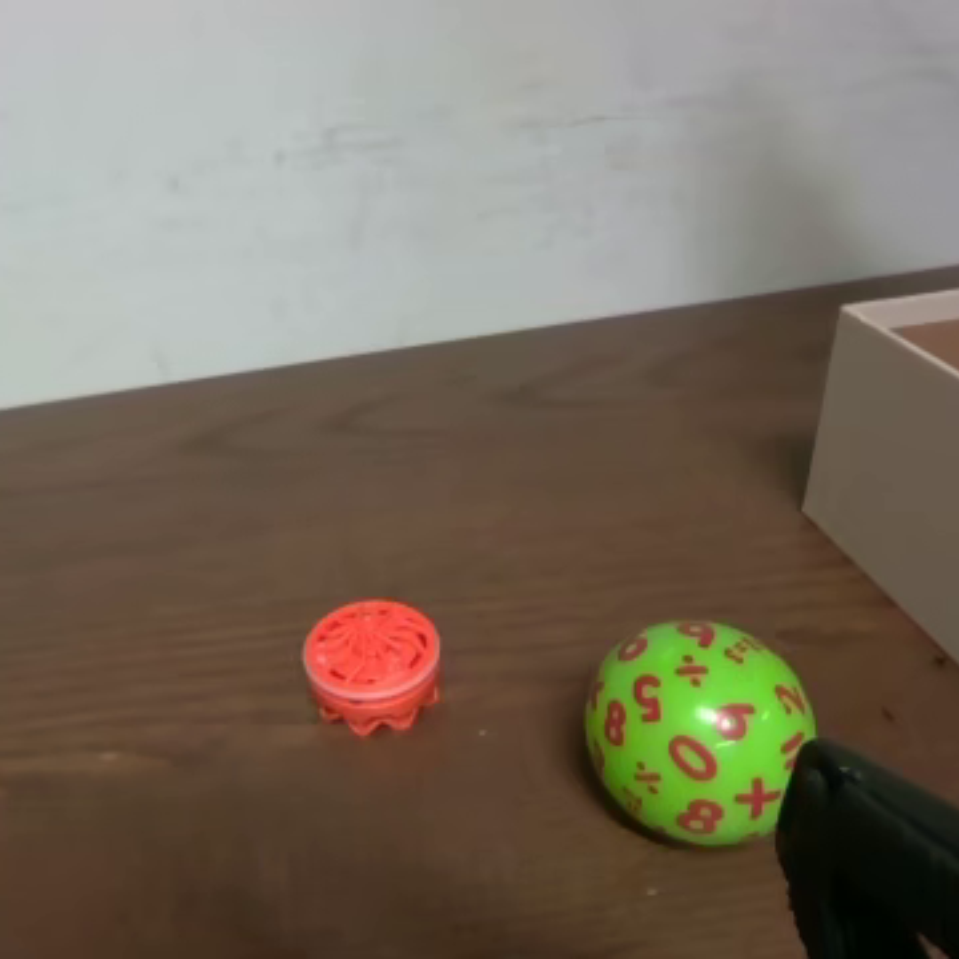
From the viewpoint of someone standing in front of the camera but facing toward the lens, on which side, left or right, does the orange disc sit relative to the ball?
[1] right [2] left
[1] right

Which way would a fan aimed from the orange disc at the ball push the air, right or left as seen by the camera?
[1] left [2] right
[2] right

